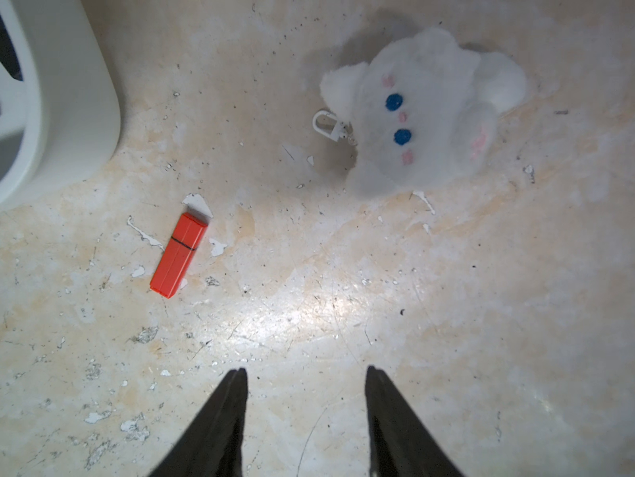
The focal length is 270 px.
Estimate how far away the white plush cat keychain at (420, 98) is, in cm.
11.8
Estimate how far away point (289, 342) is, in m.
0.19
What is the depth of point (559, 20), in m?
0.14
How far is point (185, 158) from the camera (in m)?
0.17
